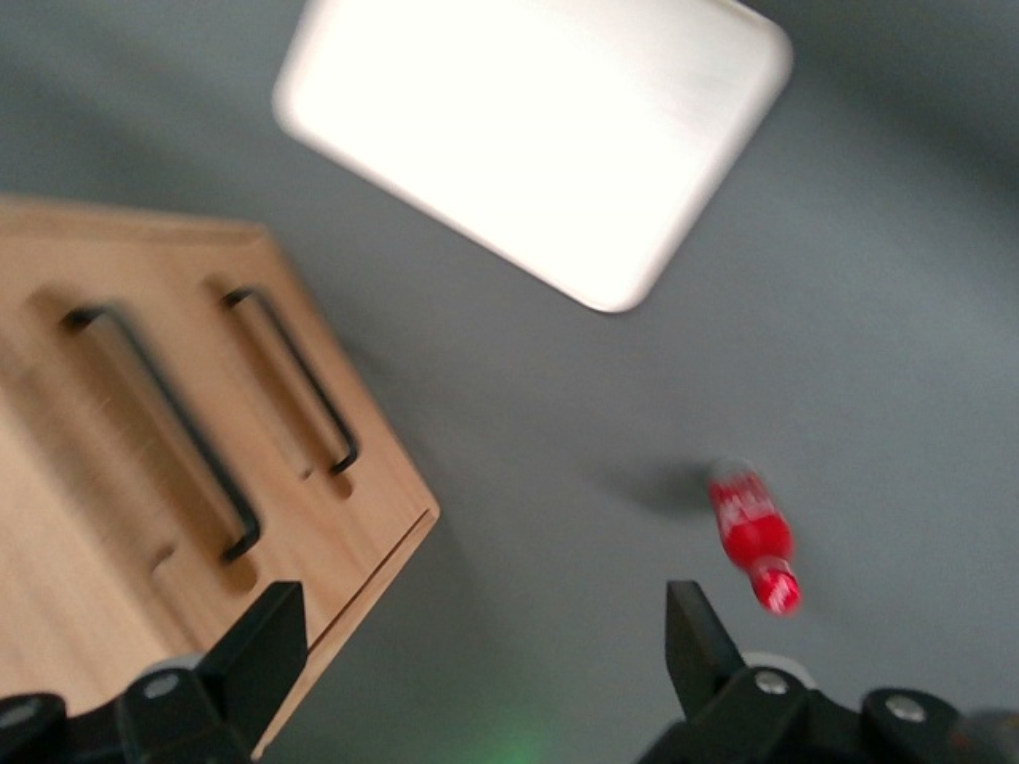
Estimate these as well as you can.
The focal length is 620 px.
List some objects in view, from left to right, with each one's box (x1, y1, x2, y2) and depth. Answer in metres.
1. wooden drawer cabinet: [0, 197, 438, 739]; 0.379 m
2. white rectangular tray: [275, 0, 791, 312]; 0.536 m
3. red soda bottle: [709, 460, 801, 616]; 0.465 m

